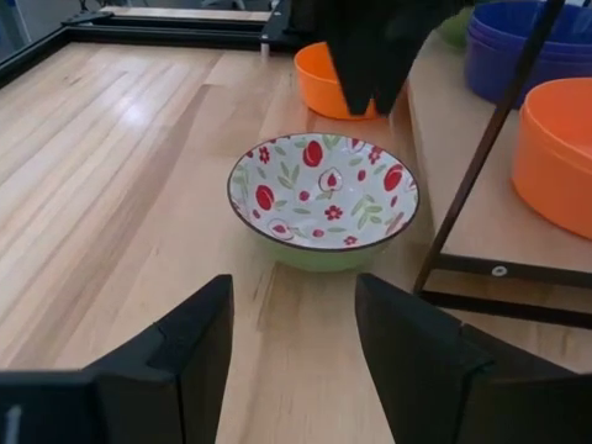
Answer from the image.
The z-distance from the camera to the point at (196, 22) is 611 mm.
The z-distance from the camera to the point at (255, 268) is 275 mm.
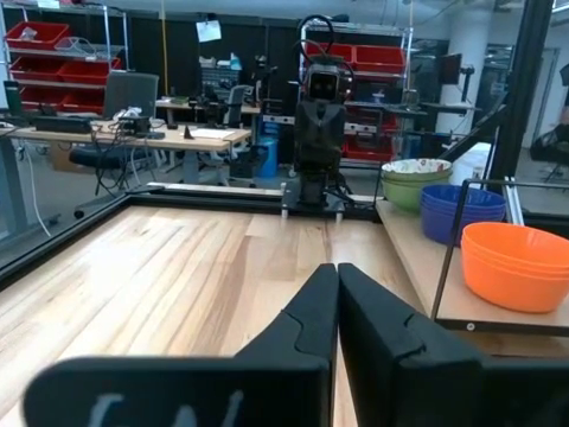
The z-distance from the camera to the point at (119, 36) is 3547 mm.
The z-distance from the camera to the point at (519, 274) is 355 mm.
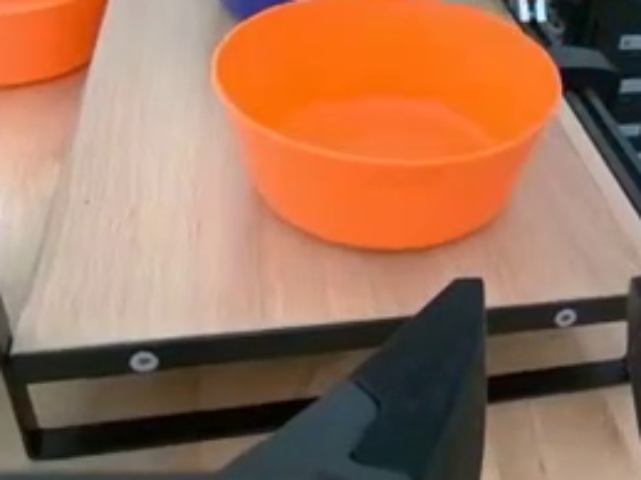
The z-distance from the camera to the point at (209, 466) is 267 mm.
The z-distance from the camera to the point at (404, 389) is 73 mm.
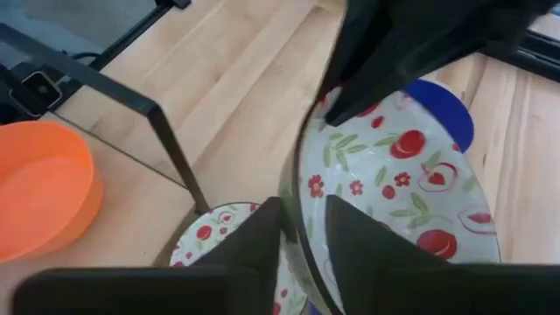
The z-distance from the camera to the point at (189, 246) is 257 mm.
The z-distance from the camera to the point at (29, 105) is 328 mm.
